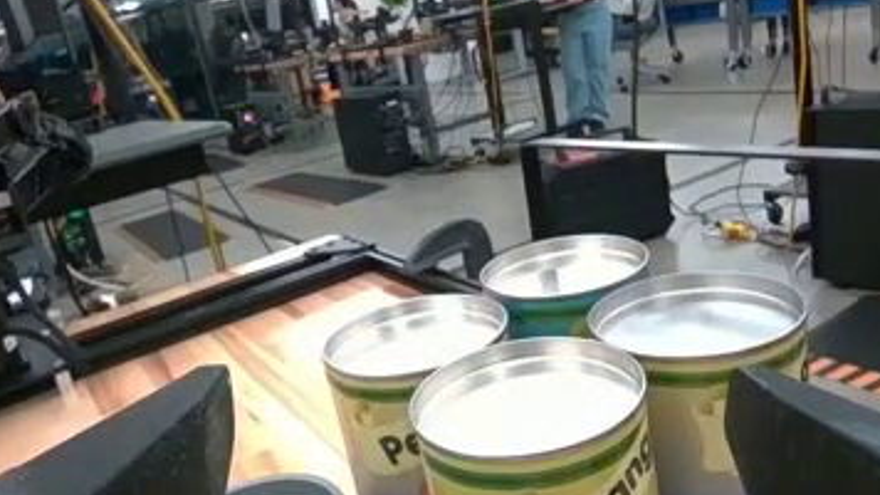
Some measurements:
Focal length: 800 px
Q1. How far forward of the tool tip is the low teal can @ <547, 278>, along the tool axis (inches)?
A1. 8.2in.

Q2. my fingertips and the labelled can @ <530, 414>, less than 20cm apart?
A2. Yes.

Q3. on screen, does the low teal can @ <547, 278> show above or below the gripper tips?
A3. Above.

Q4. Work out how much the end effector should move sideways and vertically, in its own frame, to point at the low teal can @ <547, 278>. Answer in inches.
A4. Right 1.7in; down 2.6in.

